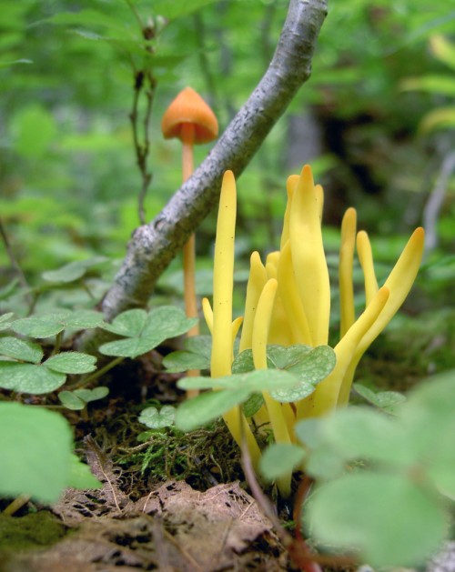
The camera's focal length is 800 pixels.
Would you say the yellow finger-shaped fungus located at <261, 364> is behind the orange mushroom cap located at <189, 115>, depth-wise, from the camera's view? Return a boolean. False
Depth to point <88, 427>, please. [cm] Around 20.6cm.
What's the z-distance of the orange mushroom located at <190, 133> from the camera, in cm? About 22.7cm from the camera.
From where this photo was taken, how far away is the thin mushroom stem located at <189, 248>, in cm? Maybe 22.8cm.
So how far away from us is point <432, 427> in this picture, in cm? Somewhere near 13.2cm.
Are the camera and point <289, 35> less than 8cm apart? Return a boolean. False
